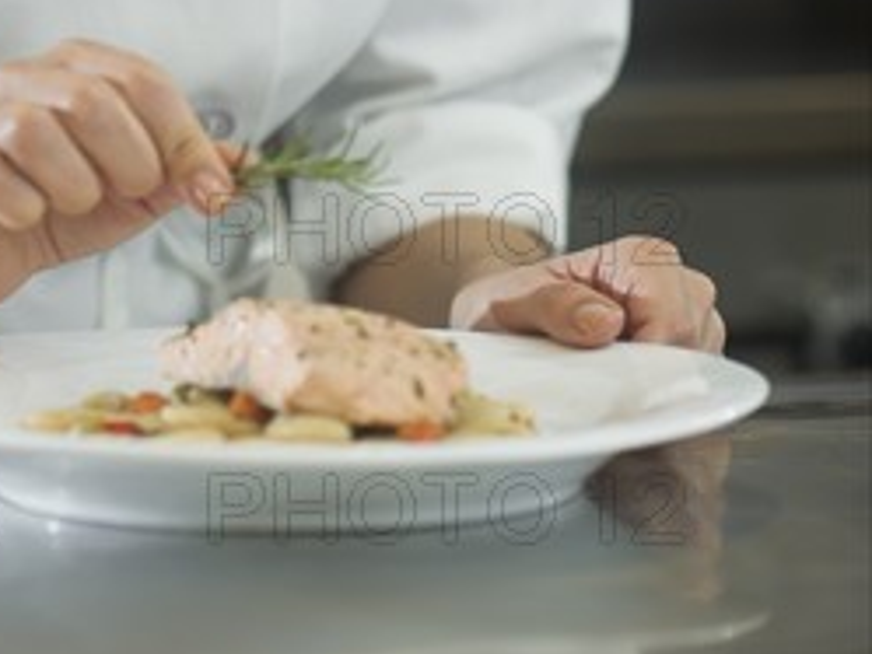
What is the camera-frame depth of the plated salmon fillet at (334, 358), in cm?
161.5
